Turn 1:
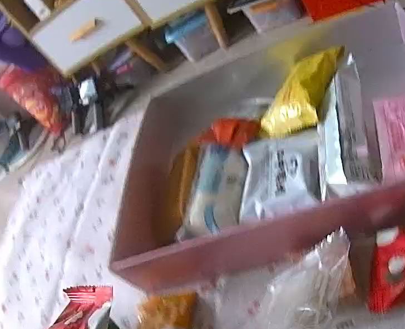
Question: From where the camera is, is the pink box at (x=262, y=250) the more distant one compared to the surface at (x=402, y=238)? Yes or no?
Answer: Yes.

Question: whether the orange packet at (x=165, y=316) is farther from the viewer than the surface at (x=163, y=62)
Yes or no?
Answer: No.

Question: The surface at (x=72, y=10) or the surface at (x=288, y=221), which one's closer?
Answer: The surface at (x=288, y=221).

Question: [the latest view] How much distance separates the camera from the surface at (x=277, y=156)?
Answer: 29.2 cm.

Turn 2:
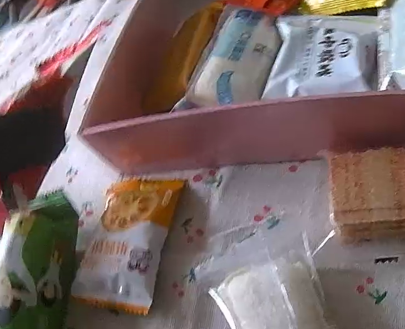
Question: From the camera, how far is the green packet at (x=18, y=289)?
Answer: 18.8 cm.

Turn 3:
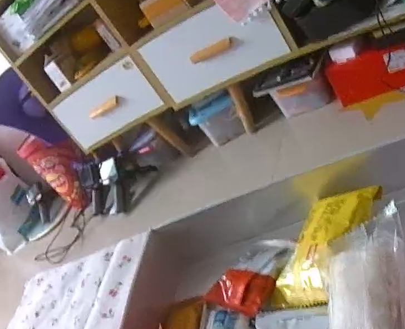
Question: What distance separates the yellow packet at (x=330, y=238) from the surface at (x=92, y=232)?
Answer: 122.7 cm.

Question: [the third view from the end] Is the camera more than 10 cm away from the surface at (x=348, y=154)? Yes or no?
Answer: Yes.

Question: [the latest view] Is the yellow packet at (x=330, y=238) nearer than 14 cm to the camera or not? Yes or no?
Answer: No.

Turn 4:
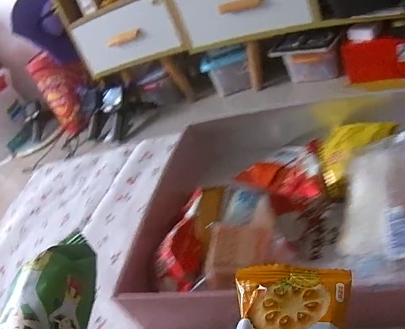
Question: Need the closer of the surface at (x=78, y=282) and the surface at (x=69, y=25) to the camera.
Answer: The surface at (x=78, y=282).

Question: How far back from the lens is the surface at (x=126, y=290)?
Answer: 26.2 cm.

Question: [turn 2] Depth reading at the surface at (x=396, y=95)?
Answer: 14.9 cm.

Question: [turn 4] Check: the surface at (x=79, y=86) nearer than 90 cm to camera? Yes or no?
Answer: No.

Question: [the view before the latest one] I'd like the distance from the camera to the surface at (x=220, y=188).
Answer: 109.1 cm.

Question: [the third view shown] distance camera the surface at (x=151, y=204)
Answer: 125.1 cm.

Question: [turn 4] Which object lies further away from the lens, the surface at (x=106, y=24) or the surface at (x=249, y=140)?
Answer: The surface at (x=106, y=24).

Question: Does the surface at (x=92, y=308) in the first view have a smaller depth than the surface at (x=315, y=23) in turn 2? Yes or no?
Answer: Yes.

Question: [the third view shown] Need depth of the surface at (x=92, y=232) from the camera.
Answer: 136.2 cm.

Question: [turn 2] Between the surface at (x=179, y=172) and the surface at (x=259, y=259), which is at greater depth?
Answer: The surface at (x=179, y=172).

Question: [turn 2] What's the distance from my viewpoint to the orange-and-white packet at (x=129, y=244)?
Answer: 19.8 cm.

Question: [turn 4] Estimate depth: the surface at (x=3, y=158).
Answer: 181.0 cm.

